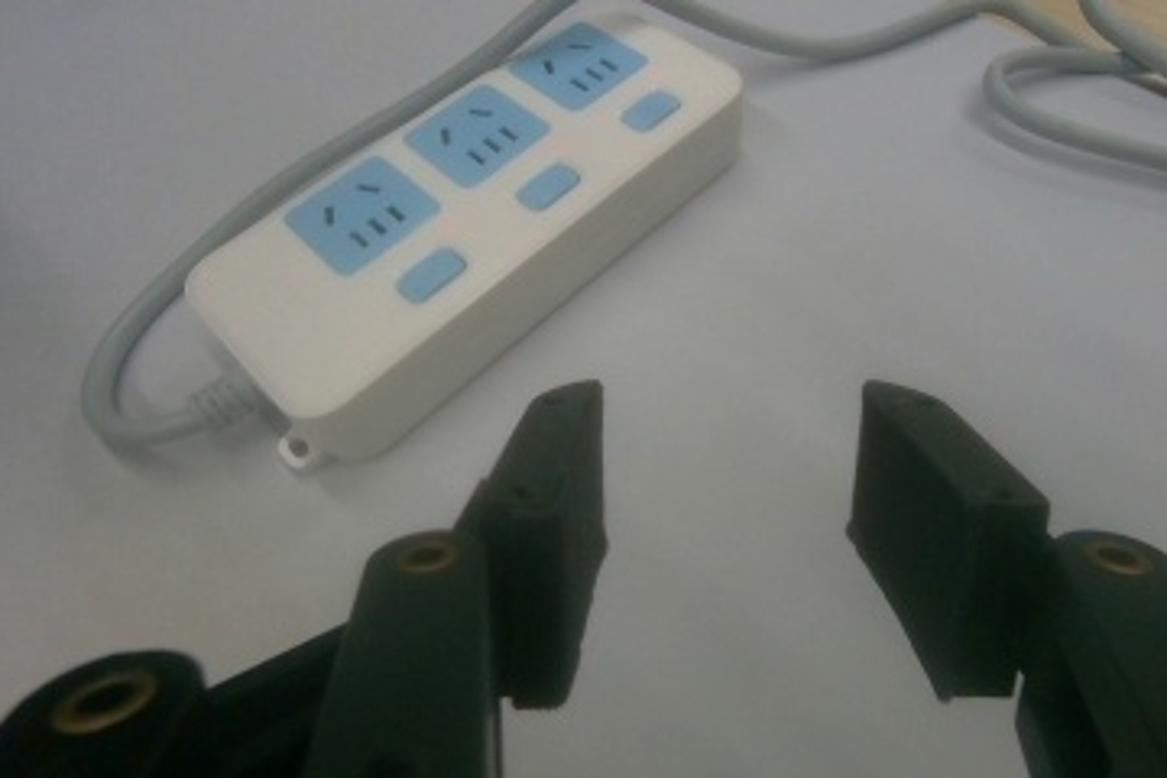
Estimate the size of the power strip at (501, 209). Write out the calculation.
Physical span ~ 16.4 cm
Endpoints: (253, 381), (718, 61)
Apparent span = sqrt((718 - 253)**2 + (381 - 61)**2) = 564 px
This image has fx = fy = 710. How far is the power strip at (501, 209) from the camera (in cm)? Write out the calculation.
Depth = focal length * physical span / apparent span = 710 * 16.4 / 564 = 20.6 cm
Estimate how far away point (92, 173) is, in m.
0.253
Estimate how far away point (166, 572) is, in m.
0.181
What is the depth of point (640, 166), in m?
0.205
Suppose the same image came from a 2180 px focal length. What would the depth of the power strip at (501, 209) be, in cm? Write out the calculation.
Depth = focal length * physical span / apparent span = 2180 * 16.4 / 564 = 63.4 cm
